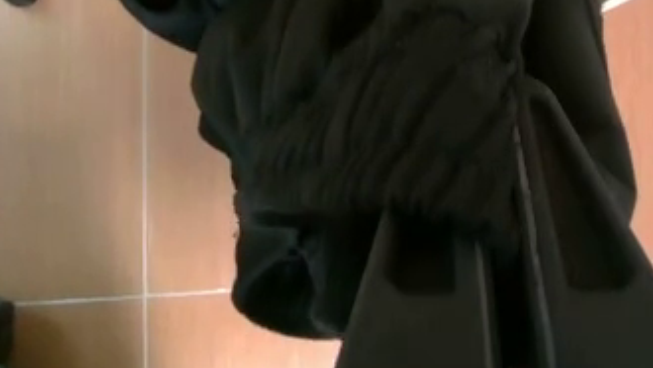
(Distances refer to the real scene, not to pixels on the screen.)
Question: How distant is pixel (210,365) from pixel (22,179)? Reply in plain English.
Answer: They're about 30.8 cm apart.

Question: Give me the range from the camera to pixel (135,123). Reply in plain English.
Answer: I'd say 81.4 cm.

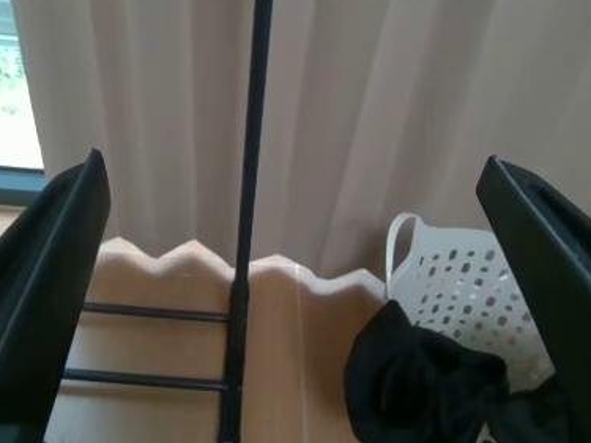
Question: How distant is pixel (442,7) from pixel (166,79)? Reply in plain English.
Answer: They're about 50.5 cm apart.

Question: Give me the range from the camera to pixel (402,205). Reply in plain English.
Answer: I'd say 111.4 cm.

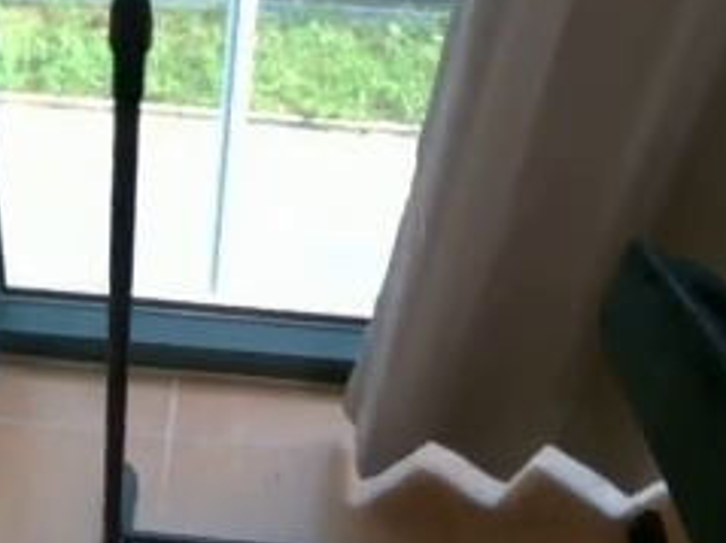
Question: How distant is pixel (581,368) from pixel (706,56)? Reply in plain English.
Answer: They're about 46.9 cm apart.

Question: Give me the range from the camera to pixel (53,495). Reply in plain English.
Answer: I'd say 132.6 cm.

